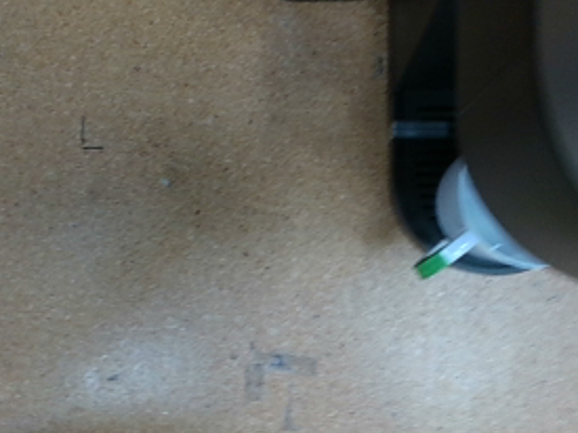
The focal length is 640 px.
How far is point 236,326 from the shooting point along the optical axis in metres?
0.407

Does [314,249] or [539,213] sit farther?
[314,249]

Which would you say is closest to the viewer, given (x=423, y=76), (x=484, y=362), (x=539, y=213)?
(x=539, y=213)

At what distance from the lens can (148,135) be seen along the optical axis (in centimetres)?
41.5

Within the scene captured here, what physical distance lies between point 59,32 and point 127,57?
0.152 feet

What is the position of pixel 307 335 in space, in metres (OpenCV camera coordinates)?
(0.012, 0.075, 0.405)

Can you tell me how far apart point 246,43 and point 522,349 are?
26.0 cm

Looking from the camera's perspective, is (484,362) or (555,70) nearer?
(555,70)

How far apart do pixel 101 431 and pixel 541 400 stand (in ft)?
0.898

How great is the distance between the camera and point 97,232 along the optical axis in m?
0.414

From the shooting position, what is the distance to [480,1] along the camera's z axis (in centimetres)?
18.3

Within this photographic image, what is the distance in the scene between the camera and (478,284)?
0.402 metres

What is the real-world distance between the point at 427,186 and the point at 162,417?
0.713 ft

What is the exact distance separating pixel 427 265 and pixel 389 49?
0.155m

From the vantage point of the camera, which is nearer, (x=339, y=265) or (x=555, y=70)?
(x=555, y=70)

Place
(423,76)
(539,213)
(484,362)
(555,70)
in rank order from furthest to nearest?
(484,362) → (423,76) → (539,213) → (555,70)

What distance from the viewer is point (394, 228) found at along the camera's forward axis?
406 millimetres

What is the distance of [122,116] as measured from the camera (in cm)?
41.7

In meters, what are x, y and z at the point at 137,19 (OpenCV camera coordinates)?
(-0.097, -0.126, 0.419)

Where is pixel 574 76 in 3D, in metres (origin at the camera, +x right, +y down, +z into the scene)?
(0.056, -0.028, 0.127)

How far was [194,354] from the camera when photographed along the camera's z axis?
1.336ft

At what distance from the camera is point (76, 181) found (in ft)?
1.364

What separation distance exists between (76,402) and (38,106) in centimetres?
19.0
